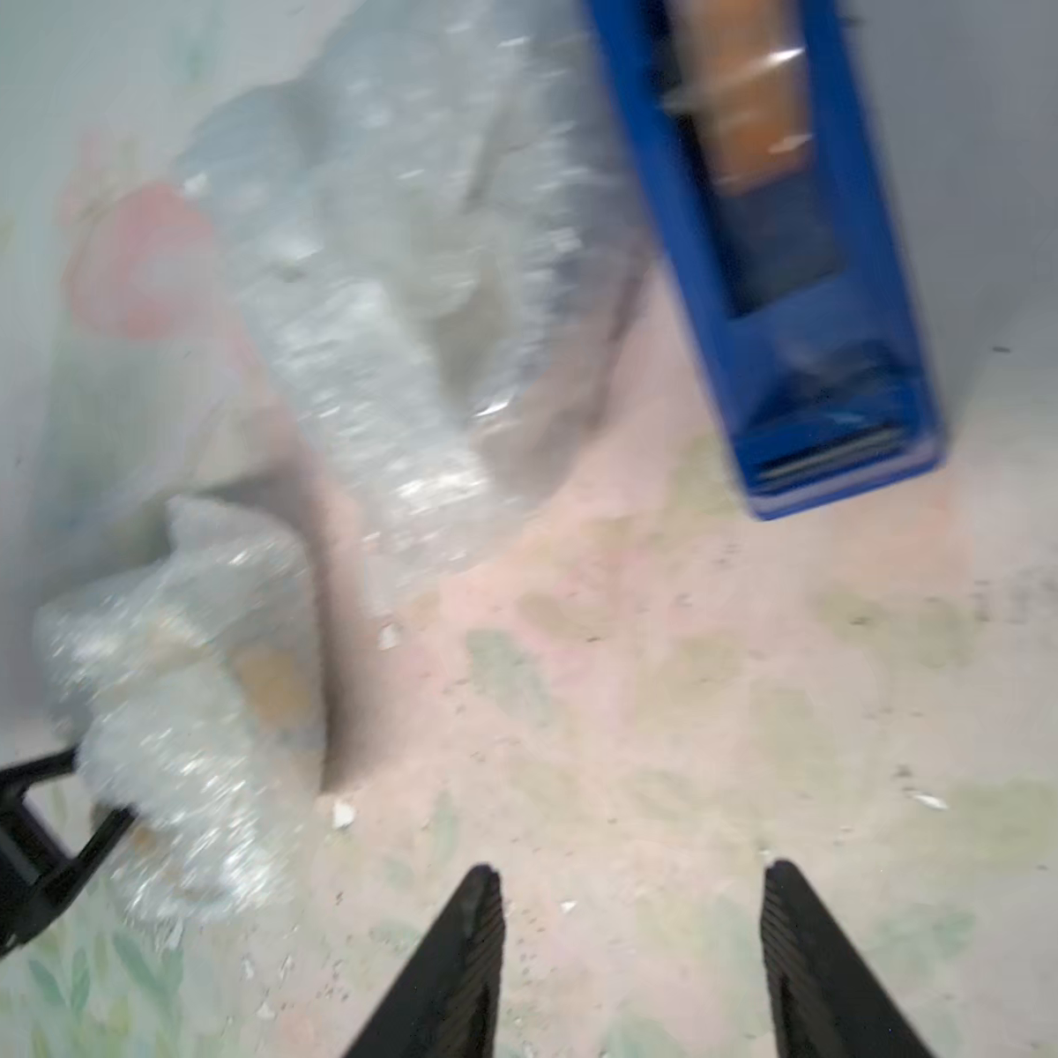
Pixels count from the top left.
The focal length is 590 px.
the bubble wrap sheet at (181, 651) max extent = 14.2 cm.
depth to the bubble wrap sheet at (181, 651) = 24.8 cm.
